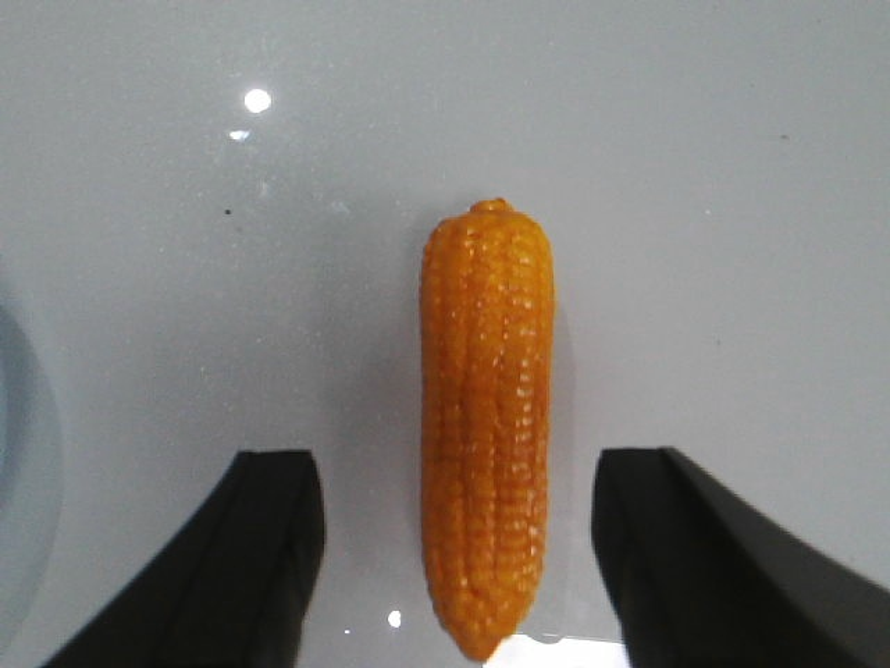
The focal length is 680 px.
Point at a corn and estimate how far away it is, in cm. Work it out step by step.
Pixel: (487, 279)
Edge pixels: (422, 430), (548, 430)
Apparent size = 548 - 422 = 126 px
Physical size ≈ 3.8 cm
Distance from the camera = focal length × physical size / apparent size = 680 × 3.8 / 126 = 20.5 cm
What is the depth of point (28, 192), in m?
0.256
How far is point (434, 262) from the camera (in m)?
0.216
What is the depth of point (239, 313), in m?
0.249
